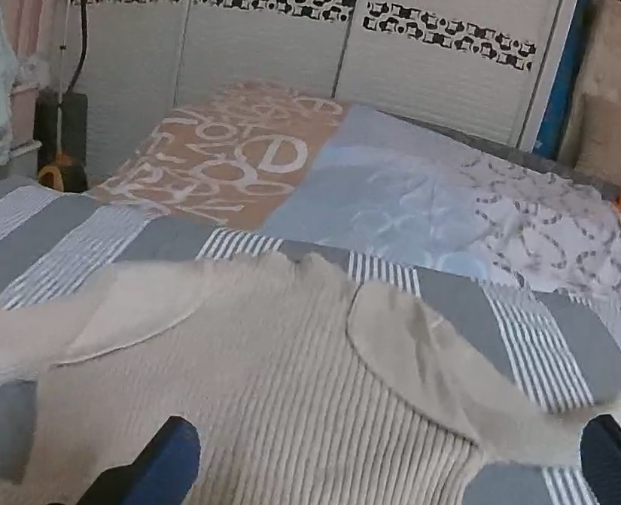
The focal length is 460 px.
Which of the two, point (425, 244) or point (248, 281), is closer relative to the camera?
point (248, 281)

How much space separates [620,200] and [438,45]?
3.966ft

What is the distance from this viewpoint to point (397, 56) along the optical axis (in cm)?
220.6

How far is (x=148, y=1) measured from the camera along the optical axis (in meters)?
2.295

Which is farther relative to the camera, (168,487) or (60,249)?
(60,249)

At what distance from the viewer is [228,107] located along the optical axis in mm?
1612

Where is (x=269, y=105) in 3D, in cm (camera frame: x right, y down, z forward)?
(-16.7, -55.4, 170.3)

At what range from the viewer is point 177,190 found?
1.200 metres

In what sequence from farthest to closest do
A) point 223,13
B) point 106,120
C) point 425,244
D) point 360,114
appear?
1. point 106,120
2. point 223,13
3. point 360,114
4. point 425,244

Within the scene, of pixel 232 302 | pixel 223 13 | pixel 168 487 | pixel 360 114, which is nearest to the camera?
pixel 168 487

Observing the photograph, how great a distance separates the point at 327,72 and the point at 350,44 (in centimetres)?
19.4

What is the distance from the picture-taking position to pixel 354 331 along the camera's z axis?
42.9 cm

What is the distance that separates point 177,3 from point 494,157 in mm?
1899

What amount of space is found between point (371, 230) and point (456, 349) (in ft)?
2.066

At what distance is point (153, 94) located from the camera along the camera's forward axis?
2.514m

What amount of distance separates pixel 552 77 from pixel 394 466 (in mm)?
2388

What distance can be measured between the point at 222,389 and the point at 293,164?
3.474 feet

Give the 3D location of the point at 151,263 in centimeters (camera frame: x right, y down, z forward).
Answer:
(-15.0, 0.8, 42.1)

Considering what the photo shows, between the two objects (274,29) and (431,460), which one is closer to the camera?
(431,460)

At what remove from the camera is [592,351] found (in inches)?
18.30

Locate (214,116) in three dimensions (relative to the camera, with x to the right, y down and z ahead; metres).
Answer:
(-0.330, -0.457, 1.504)

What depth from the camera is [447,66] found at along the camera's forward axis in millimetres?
2175

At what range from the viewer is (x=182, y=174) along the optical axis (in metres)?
1.285
